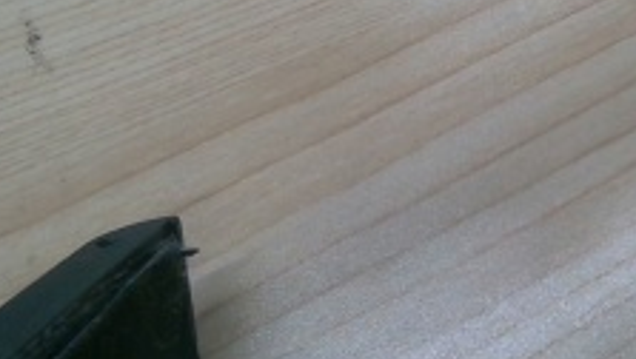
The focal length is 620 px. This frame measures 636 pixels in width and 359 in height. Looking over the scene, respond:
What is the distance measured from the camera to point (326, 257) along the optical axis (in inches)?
4.07

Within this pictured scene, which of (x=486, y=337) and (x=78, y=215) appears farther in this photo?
(x=78, y=215)

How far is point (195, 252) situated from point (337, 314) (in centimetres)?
2.7

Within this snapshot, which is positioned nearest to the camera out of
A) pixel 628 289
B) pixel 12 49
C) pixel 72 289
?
pixel 72 289

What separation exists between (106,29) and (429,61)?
66 millimetres

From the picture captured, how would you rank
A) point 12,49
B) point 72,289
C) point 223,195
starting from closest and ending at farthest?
1. point 72,289
2. point 223,195
3. point 12,49

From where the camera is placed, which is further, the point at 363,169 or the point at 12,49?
the point at 12,49

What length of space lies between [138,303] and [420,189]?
5.1 cm

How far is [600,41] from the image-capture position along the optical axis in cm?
11.6

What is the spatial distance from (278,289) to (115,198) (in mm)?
35

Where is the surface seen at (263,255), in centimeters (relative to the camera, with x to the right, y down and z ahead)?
(-0.9, 1.3, 10.6)

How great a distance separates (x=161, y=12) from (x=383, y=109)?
0.053 meters

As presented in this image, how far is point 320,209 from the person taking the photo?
4.26 inches

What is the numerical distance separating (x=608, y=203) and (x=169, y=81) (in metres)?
0.085

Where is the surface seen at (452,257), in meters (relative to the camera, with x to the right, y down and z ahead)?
(0.022, 0.013, 0.100)

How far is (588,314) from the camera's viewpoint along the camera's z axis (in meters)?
0.091

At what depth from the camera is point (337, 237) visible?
0.344 feet

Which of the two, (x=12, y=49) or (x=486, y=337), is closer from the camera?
(x=486, y=337)

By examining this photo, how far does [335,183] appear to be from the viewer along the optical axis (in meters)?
0.110

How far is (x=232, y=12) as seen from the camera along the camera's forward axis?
134mm

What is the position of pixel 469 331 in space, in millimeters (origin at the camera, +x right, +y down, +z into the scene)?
(23, 24, 93)

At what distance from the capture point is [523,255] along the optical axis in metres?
0.098

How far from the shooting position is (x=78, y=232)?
113 millimetres
